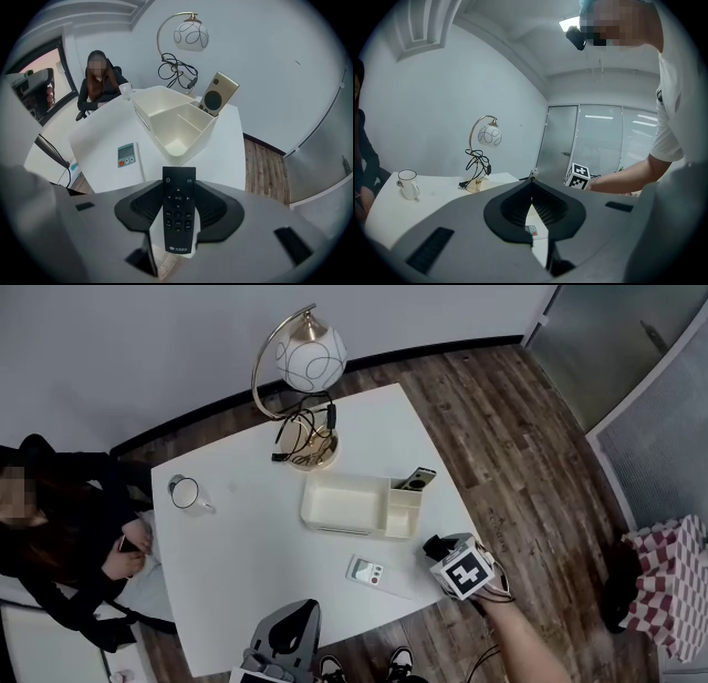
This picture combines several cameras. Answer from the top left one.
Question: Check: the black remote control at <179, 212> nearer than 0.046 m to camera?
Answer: No.

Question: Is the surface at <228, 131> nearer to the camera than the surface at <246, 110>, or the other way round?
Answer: The surface at <228, 131>.

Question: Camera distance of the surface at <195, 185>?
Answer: 0.099 m.

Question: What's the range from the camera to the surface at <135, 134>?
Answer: 0.257 m.

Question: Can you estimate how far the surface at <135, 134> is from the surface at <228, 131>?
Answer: 0.323 m.

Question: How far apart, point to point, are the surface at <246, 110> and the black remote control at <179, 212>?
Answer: 1.383 m.

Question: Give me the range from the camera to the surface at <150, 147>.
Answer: 0.227 m.

